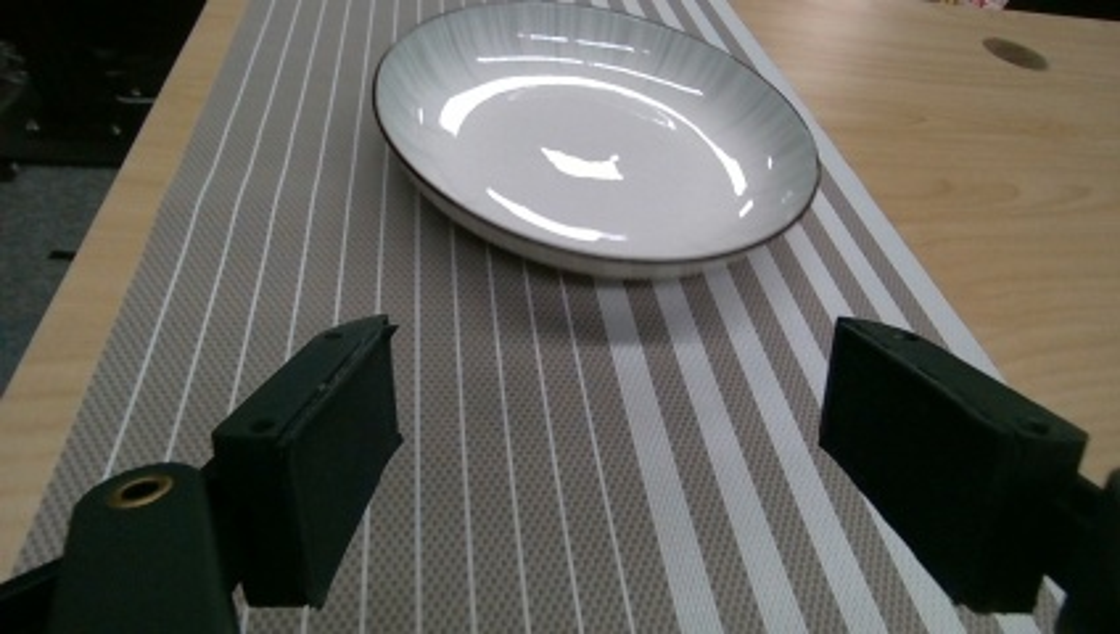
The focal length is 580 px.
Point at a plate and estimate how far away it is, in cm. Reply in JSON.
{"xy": [590, 136], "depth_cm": 26.7}
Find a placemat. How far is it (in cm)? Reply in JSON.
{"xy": [616, 495], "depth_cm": 16.1}
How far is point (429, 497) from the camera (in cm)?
15.2
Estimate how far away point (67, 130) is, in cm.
114.7
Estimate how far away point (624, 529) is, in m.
0.155
